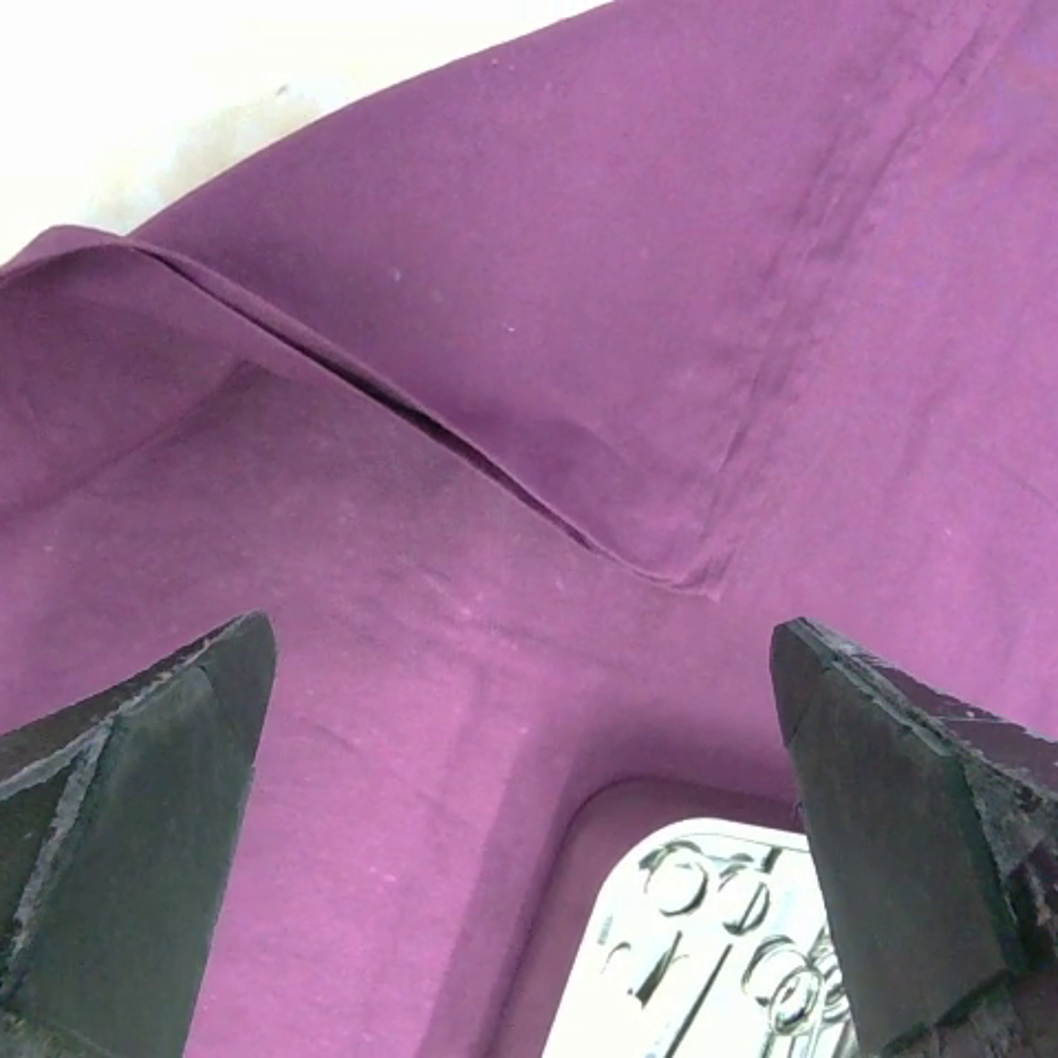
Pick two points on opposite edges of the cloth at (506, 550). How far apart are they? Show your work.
Actual size: about 29.1 cm
Endpoints: (506, 45), (506, 986)
Apparent size = 986 - 45 = 941 px
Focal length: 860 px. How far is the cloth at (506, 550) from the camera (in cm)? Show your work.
Distance from the camera = focal length * actual size / apparent size = 860 * 29.1 / 941 = 26.6 cm
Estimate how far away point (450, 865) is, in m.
0.273
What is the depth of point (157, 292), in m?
0.160
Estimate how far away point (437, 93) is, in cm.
22.6
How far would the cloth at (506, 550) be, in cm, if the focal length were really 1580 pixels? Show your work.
Distance from the camera = focal length * actual size / apparent size = 1580 * 29.1 / 941 = 48.9 cm
